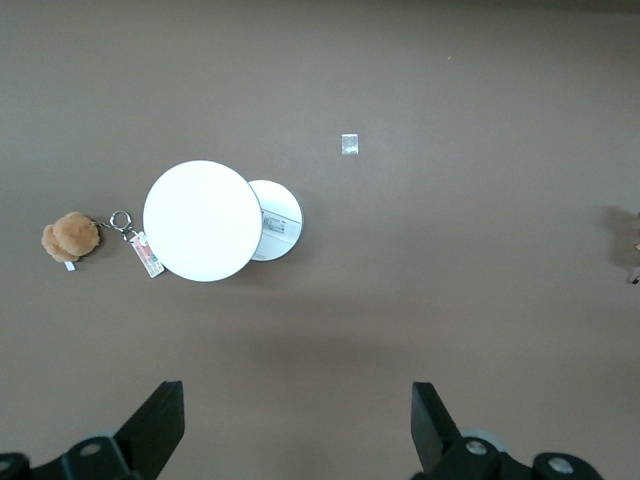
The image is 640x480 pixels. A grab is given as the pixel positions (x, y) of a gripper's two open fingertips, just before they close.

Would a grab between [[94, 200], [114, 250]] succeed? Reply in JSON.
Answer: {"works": false, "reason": "misses"}

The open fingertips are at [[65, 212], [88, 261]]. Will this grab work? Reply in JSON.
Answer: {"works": true}

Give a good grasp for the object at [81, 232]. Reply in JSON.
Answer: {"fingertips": [[60, 216], [91, 259]]}

